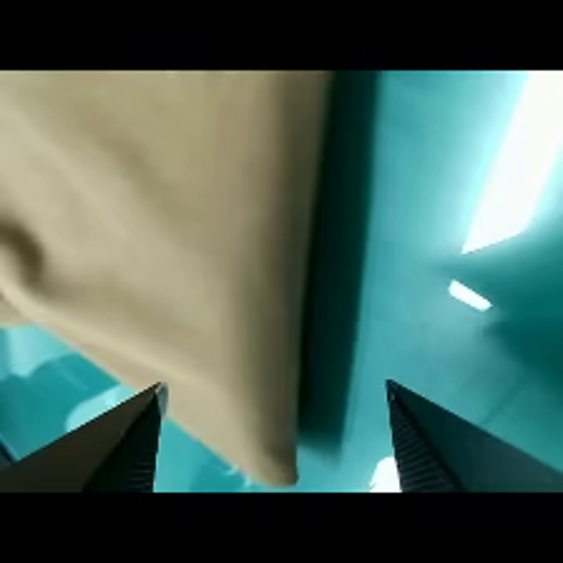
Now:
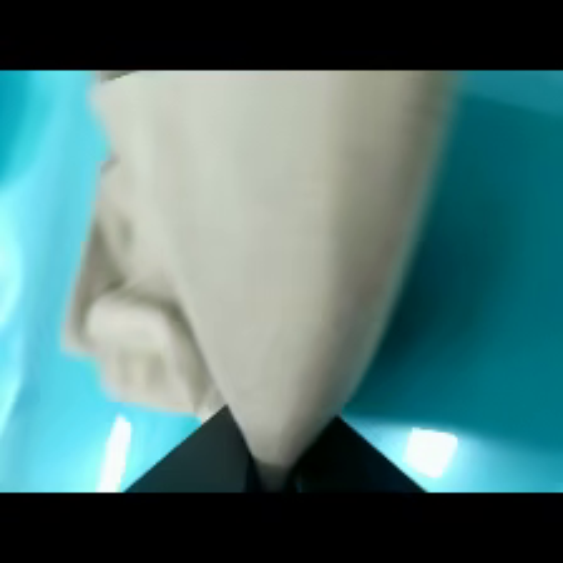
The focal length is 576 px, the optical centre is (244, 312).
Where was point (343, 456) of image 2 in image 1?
on the gripper
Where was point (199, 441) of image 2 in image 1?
on the gripper
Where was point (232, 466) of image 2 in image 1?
on the gripper
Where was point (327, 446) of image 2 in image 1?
on the gripper
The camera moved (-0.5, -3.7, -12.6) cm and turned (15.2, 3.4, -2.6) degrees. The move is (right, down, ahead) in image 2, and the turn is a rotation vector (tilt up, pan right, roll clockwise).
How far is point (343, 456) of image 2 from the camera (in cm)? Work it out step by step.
Match in image 1: it moves with the camera, so can't triangulate
Depth: about 12.0 cm
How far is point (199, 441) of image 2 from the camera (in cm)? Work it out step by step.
Match in image 1: it moves with the camera, so can't triangulate
Depth: about 12.5 cm
